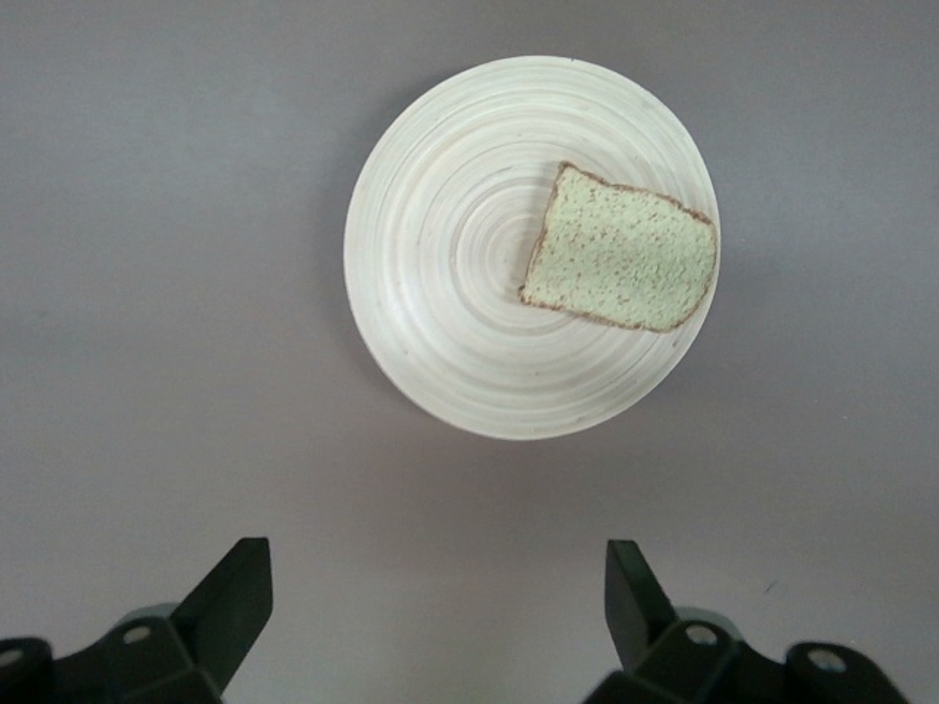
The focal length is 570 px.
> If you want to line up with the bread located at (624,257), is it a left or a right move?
right
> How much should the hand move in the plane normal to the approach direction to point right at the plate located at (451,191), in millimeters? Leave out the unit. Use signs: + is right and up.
(-9, 169)
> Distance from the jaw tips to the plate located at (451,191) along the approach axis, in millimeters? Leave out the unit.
306
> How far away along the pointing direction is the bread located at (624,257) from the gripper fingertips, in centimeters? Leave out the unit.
30.4
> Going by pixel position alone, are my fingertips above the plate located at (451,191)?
no
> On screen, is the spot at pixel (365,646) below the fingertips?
yes
